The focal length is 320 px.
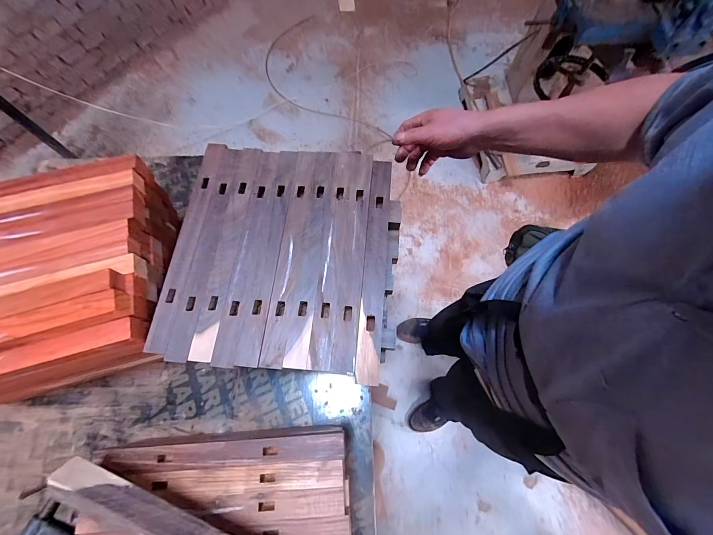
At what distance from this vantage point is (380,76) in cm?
179.1

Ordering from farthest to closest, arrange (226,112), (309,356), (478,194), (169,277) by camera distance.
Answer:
(226,112) → (478,194) → (169,277) → (309,356)

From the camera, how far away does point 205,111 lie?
1674 millimetres

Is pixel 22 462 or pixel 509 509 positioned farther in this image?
pixel 509 509

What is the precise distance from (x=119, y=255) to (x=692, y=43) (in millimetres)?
1439

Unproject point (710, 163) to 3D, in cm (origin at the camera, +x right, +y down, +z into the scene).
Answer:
(21.7, -6.4, 19.4)

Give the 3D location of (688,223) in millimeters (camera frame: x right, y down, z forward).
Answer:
(203, -27, 193)

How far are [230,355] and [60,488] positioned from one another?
20.9cm

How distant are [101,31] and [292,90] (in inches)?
37.59

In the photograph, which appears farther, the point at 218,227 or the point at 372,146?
the point at 372,146

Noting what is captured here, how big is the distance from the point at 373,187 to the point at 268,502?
441 mm

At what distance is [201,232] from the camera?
45.3 centimetres

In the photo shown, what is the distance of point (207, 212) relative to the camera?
465 millimetres

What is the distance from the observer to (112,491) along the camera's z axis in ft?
1.130

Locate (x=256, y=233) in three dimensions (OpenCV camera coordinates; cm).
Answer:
(-14.2, -4.8, 45.2)

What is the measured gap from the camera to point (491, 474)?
1.136m

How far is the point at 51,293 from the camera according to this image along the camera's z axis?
0.400 metres

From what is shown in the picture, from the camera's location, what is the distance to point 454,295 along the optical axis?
4.449 feet

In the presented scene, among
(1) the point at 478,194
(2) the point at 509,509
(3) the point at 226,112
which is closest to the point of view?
(2) the point at 509,509

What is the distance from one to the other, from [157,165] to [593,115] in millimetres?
840

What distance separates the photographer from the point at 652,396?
0.633 ft

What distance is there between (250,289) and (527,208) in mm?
1419
